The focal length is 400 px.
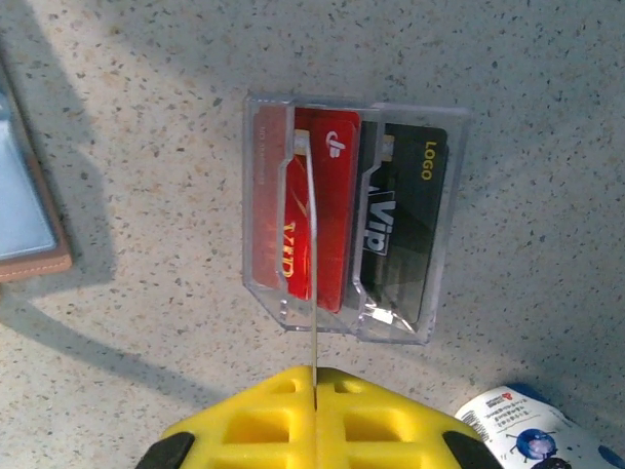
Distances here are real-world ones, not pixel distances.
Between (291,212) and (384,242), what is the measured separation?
0.04 metres

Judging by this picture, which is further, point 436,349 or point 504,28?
point 436,349

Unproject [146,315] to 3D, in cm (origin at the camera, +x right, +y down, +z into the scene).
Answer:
(-9.3, 4.5, 22.3)

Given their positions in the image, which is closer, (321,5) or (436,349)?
(321,5)

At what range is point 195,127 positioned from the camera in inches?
7.66

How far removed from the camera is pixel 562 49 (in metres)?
0.21

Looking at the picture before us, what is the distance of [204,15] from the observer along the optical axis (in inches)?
7.08

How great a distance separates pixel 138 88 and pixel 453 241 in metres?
0.19

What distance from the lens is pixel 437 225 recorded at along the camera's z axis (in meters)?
0.17

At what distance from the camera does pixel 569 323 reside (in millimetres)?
274

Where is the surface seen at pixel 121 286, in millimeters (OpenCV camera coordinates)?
(-103, 28, 215)

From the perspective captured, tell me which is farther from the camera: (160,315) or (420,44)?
(160,315)

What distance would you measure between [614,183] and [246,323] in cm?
23.7

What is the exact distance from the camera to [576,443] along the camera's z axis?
0.23 metres

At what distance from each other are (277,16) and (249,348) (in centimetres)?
17.9

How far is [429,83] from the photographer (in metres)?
0.21

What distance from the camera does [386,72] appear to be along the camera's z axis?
0.658 ft

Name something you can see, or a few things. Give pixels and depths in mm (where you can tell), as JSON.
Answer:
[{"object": "red card", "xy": [335, 213], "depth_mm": 175}, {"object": "thin pale credit card", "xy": [314, 265]}, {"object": "clear plastic box", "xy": [268, 290]}, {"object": "black card", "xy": [406, 219], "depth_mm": 170}]
